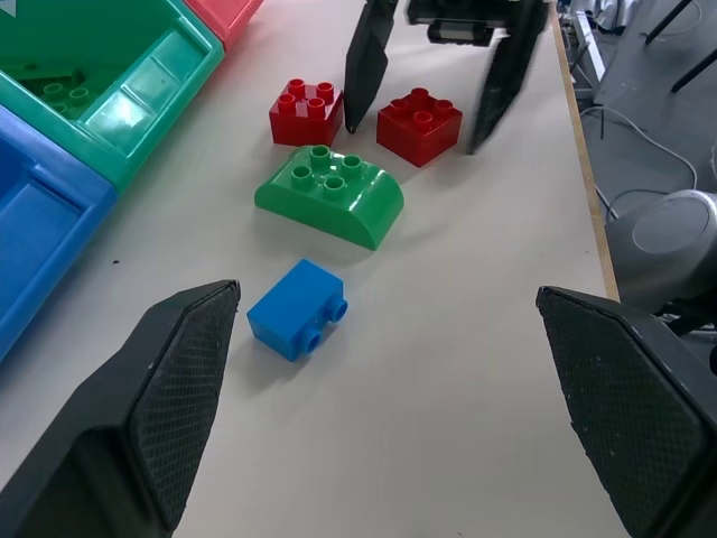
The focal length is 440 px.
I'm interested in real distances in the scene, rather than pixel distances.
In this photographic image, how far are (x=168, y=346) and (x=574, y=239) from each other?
0.17 meters

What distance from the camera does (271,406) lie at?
0.474ft

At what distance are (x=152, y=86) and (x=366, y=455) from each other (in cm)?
19.2

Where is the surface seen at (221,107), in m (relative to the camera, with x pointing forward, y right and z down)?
(0.260, -0.081, -0.097)

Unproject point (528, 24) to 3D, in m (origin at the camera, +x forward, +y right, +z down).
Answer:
(0.195, 0.076, -0.110)

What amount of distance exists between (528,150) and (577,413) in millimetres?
169

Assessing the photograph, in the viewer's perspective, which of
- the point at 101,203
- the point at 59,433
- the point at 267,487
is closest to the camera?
the point at 59,433

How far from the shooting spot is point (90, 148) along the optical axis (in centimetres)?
17.2

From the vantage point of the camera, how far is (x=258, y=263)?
0.18 metres

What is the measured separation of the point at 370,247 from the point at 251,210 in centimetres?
6.1

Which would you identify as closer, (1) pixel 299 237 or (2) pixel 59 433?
(2) pixel 59 433

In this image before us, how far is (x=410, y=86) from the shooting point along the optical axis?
0.27m

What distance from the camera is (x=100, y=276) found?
0.598 ft

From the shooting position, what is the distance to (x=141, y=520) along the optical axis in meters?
0.06

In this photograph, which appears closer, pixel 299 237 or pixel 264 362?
pixel 264 362

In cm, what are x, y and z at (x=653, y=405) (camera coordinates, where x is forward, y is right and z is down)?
(6.5, 4.4, 2.0)

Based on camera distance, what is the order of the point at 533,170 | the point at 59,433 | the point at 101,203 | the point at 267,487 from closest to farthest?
the point at 59,433
the point at 267,487
the point at 101,203
the point at 533,170

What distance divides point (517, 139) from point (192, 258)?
171mm

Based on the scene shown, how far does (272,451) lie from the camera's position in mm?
135

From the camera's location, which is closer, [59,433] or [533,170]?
[59,433]

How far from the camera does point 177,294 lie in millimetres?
85

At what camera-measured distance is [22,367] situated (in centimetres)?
15.6

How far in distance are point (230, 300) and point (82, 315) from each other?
0.11 meters
